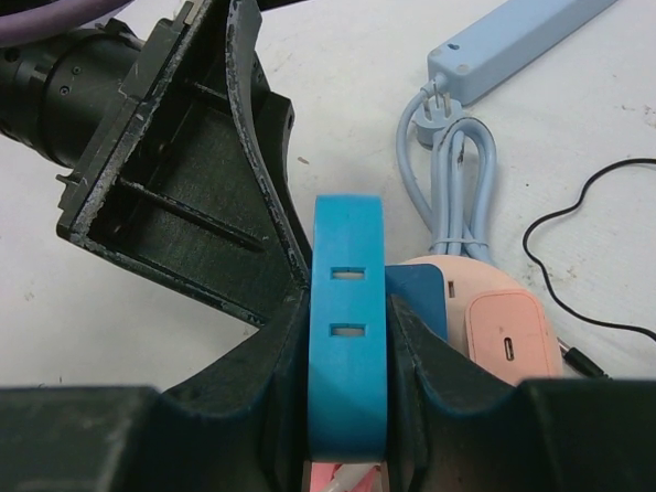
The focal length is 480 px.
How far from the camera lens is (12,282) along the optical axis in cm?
39.0

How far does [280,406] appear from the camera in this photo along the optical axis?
0.081 m

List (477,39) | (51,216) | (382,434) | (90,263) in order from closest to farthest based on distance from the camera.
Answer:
(382,434) → (477,39) → (90,263) → (51,216)

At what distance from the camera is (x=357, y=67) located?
413 millimetres

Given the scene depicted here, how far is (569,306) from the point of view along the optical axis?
25.3 centimetres

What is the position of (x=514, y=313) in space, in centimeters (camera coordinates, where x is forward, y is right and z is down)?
(18.6, 7.4, 2.7)

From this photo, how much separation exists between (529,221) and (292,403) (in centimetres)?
23.7

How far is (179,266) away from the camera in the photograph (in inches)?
6.31

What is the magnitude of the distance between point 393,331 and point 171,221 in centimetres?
9.0

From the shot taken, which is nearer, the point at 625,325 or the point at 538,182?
the point at 625,325

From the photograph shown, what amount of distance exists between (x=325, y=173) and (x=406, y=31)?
0.552 ft

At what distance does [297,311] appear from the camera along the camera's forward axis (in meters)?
0.121

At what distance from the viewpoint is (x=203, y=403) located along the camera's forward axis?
6.8 centimetres

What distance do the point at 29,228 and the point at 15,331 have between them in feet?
0.332

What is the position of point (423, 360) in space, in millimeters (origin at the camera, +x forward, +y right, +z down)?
(89, 18, 21)

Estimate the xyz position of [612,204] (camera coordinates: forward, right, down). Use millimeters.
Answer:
(277, 171, -25)

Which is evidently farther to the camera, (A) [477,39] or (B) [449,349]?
(A) [477,39]

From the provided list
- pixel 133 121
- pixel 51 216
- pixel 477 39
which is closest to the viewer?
pixel 133 121

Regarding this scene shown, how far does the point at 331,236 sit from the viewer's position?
0.363ft

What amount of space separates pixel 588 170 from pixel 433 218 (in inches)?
4.13

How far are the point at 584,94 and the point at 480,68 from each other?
76mm

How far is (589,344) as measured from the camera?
0.239m

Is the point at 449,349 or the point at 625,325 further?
the point at 625,325
